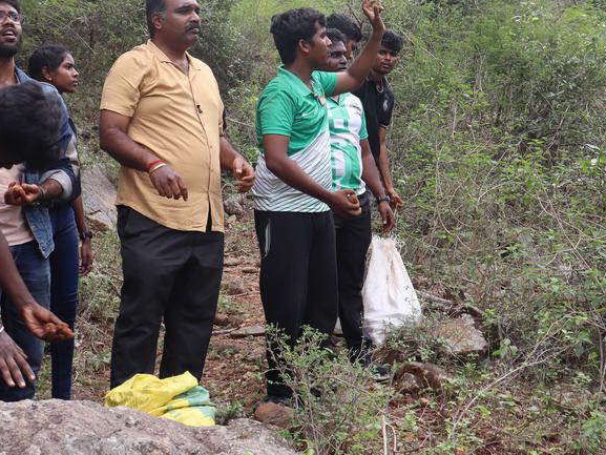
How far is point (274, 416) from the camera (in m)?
3.46
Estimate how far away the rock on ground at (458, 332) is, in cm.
456.6
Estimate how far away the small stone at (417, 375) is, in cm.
421.1
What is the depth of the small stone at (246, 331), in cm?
535.5
